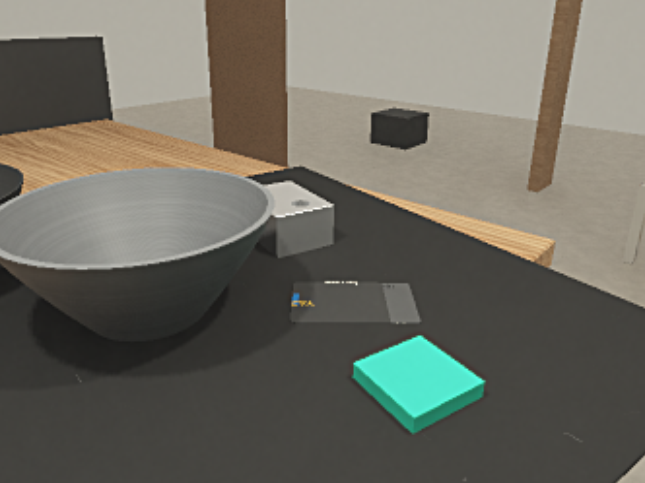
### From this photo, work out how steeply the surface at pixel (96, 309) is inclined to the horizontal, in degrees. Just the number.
57

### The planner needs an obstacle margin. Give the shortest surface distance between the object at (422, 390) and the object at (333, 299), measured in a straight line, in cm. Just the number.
2.7

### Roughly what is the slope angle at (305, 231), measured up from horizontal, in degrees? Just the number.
90

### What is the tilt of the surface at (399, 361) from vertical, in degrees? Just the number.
90

